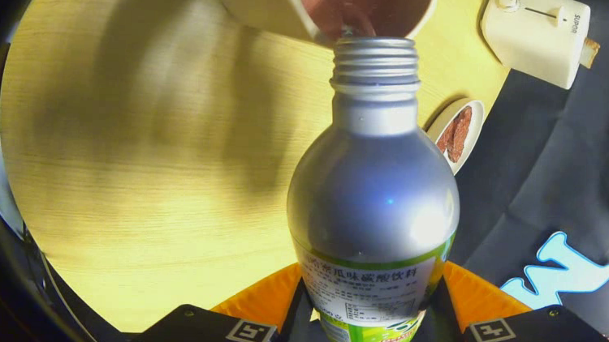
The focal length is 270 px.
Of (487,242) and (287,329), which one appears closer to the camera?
(287,329)

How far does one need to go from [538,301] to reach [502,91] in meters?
0.702

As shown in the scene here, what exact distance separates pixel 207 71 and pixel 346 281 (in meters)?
0.182

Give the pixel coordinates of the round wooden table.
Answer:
(130, 162)

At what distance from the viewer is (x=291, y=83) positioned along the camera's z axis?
22.1cm

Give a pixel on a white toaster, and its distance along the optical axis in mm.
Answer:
[536,32], 215 mm

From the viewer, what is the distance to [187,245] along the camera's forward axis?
0.251 meters

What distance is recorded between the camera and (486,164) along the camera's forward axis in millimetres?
571

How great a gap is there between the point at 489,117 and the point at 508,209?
0.955 feet

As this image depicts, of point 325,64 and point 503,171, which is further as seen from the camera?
point 503,171

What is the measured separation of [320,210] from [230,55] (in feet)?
0.538

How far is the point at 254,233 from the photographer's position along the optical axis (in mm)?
292

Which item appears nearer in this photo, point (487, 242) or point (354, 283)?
point (354, 283)

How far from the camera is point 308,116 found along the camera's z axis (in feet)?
0.821

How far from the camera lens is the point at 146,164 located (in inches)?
7.51

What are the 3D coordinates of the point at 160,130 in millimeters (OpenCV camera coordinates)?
(-115, -33, 184)

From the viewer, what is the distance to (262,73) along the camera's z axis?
20.3 centimetres

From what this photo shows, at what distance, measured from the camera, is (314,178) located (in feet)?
0.274

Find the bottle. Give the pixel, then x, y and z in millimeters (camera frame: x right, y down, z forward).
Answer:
(372, 203), at (19, 11, 73)

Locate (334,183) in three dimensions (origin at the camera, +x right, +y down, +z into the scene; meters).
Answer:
(0.009, 0.004, 0.078)
